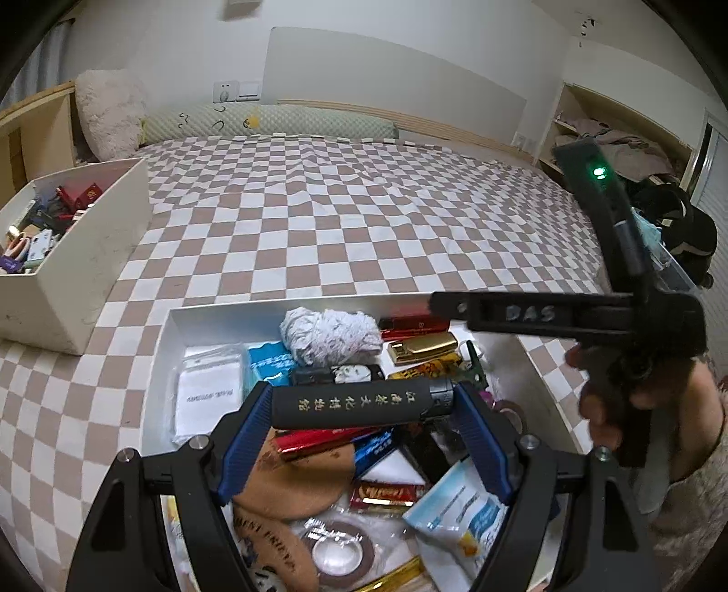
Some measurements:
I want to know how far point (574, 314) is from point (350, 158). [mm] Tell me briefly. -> Looks like 705mm.
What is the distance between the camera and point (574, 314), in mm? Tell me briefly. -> Depth: 92mm.
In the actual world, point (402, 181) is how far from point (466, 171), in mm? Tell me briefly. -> The distance is about 329mm.
